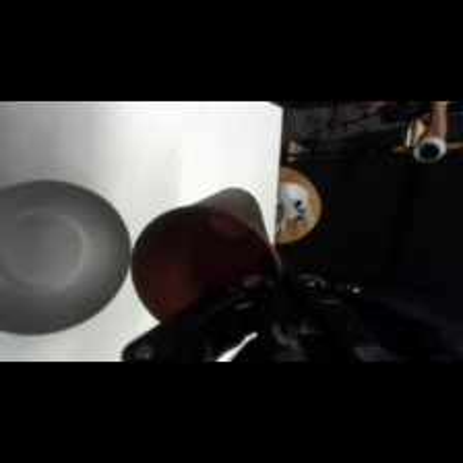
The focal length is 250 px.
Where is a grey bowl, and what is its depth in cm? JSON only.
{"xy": [65, 251], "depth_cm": 32.4}
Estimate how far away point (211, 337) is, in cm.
11.2
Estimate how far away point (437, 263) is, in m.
0.62
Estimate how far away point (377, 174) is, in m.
0.78
